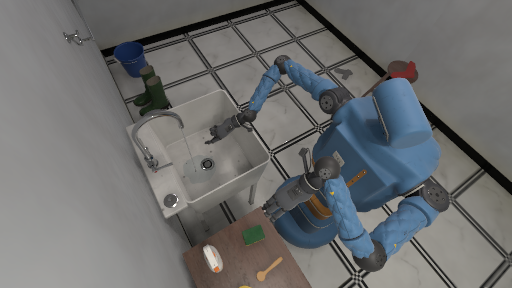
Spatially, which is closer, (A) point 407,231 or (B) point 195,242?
(A) point 407,231

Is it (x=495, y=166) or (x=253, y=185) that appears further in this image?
(x=495, y=166)

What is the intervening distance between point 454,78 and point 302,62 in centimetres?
149.4

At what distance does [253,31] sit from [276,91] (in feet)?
3.316

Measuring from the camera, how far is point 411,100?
713 millimetres

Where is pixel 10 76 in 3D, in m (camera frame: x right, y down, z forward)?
(-0.369, -0.102, 0.364)

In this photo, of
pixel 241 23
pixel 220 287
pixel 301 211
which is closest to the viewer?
pixel 220 287

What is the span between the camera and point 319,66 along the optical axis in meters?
2.900

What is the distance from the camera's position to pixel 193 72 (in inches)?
105.45

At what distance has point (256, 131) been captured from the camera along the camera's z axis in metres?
2.381

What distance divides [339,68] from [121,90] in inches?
95.57

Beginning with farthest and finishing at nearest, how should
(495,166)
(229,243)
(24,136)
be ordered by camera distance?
(495,166), (229,243), (24,136)

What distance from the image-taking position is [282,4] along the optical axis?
3.442 m

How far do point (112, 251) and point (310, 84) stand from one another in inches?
36.53

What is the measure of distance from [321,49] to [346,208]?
9.241 feet

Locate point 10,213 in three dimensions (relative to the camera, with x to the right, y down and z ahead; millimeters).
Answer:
(-234, 66, 230)

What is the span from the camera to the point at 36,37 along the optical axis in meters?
0.590

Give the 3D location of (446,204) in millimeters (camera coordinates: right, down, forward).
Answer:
(630, 200, 800)

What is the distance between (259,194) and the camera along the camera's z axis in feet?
6.815

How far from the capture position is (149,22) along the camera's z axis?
8.649 ft

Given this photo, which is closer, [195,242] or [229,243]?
[229,243]

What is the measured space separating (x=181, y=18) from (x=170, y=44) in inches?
12.56

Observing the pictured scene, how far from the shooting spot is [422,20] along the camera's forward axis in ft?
7.451
